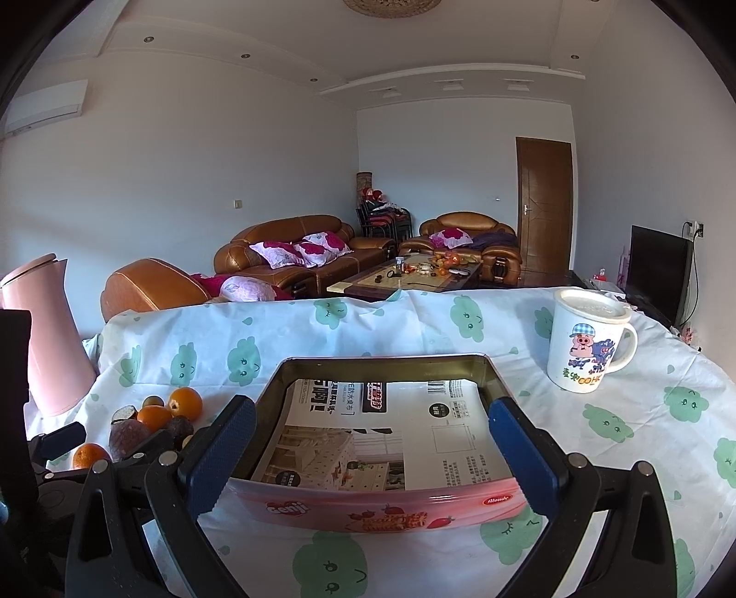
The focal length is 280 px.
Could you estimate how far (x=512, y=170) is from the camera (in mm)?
3437

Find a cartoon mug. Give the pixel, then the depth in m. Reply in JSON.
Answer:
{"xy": [587, 341], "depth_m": 0.223}

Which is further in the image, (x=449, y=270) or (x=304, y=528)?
(x=449, y=270)

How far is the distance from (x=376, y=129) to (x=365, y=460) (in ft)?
16.534

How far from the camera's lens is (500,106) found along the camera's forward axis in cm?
309.2

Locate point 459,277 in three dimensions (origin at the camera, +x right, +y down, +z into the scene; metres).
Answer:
(0.624, -0.278, 1.918)

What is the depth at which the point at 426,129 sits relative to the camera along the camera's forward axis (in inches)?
146.25

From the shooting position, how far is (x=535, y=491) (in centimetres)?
6.4

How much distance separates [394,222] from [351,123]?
2.010m

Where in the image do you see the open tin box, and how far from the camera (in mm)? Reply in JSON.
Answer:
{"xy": [387, 428], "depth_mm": 236}

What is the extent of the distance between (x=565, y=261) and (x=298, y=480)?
4645 mm

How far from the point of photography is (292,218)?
3.057 meters

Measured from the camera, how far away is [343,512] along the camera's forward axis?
0.133 m

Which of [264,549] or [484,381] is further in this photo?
[484,381]

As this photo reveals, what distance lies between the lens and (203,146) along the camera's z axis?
1984 millimetres

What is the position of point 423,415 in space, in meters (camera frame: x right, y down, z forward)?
(0.049, 0.091, 0.248)

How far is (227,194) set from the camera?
239.5 cm

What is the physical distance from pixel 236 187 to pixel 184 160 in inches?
26.88

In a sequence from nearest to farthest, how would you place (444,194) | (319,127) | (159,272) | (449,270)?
1. (159,272)
2. (449,270)
3. (319,127)
4. (444,194)
